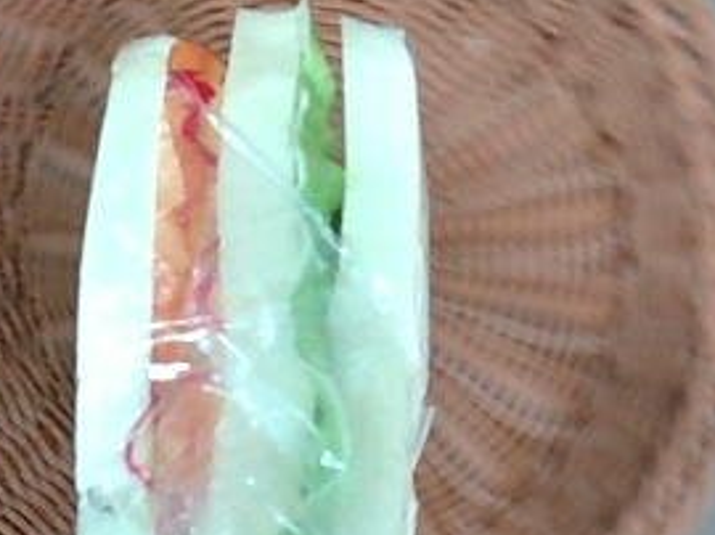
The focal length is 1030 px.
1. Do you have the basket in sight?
Yes
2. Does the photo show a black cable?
No
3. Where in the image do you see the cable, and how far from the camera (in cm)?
Not in view
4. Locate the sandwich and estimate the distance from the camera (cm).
(250, 454), 11.6 cm
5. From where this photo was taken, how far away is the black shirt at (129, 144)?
Black shirt not found
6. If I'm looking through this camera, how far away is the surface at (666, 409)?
29.1 cm
